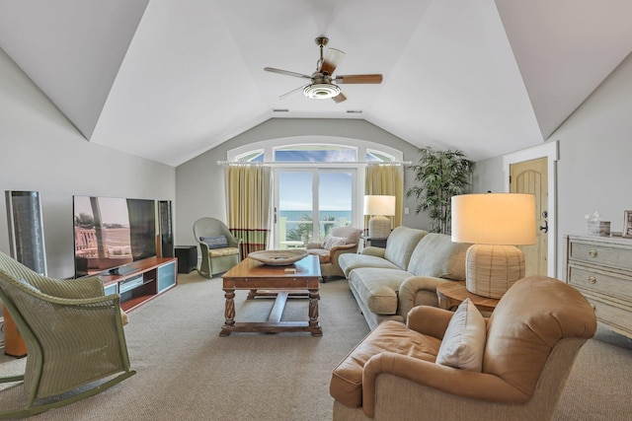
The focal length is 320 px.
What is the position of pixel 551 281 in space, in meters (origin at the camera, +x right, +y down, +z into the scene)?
(0.97, 0.29, 1.31)

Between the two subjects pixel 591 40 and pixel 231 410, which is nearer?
pixel 231 410

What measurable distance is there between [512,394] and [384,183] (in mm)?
4942

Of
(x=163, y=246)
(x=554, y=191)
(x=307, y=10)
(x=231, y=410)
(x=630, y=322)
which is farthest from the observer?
(x=163, y=246)

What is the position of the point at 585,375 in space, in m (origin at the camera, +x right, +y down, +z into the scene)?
(1.78, 1.09, 2.10)

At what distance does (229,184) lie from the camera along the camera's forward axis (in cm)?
586

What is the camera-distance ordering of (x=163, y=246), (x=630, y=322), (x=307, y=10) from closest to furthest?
(x=630, y=322) → (x=307, y=10) → (x=163, y=246)

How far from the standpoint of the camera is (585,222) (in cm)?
314

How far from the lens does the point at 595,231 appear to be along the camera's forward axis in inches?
100

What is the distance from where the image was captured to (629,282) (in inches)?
86.1

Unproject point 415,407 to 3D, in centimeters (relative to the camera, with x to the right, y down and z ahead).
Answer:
(37, 74, 119)

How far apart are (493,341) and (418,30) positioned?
2.97 metres

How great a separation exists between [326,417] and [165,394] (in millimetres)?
971

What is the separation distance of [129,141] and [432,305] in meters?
4.00

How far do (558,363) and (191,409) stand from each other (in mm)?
1749

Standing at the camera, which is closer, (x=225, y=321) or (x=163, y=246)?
(x=225, y=321)

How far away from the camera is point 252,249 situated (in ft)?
19.1

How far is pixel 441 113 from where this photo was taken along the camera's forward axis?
433 centimetres

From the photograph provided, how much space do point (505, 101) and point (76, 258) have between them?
14.8 feet

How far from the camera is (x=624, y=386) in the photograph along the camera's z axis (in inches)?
77.4

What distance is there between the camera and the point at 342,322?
3.02 metres

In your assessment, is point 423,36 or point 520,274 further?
point 423,36

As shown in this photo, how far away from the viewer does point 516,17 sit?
2459 mm
